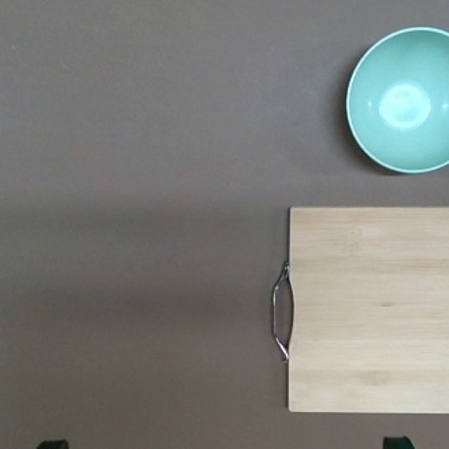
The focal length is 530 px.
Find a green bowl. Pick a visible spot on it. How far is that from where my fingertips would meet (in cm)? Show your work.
Where the fingertips would meet: pixel (228, 447), depth ≈ 16.4 cm
Green bowl: pixel (416, 100), depth ≈ 54.2 cm
Forward = object depth − fingertip depth = 54.2 − 16.4 = 37.8 cm
Right of the fingertips ≈ 16.8 cm
Down from the fingertips ≈ -21.7 cm
Straight-line distance = √(forward² + right² + down²) = √(37.8² + 16.8² + (-21.7)²) = 46.7 cm
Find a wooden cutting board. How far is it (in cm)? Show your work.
Pixel: (399, 330)
Edge pixels: (440, 413), (441, 209)
Apparent size = √((441 − 440)² + (413 − 209)²) = 204 px
Actual size ≈ 23.5 cm
Depth = focal length × actual size ÷ apparent size = 530 × 23.5 ÷ 204 = 61.1 cm
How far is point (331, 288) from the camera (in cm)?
58.1
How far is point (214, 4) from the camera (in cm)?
53.6
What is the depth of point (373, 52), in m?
0.501
